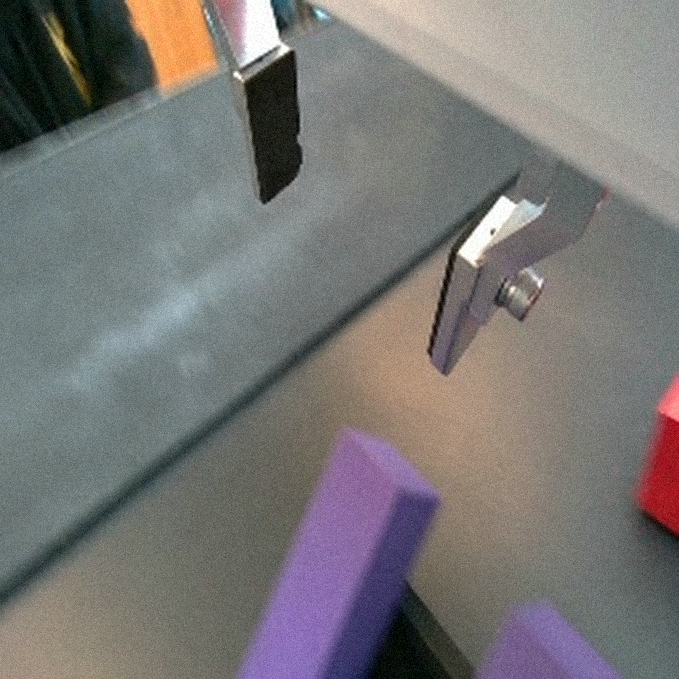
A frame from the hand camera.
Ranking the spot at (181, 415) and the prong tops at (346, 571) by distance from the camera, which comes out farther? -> the spot at (181, 415)
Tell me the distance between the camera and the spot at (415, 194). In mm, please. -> 400 mm
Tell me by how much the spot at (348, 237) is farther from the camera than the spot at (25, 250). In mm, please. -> 72 mm
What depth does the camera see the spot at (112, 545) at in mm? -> 261 mm
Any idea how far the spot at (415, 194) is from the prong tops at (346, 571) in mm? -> 318 mm
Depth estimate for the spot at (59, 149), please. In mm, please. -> 321 mm
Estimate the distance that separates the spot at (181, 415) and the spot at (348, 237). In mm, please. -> 179 mm
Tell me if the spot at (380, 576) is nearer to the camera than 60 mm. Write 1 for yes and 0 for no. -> 0
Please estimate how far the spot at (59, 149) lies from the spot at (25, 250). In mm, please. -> 68 mm
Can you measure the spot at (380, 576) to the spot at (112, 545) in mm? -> 201 mm
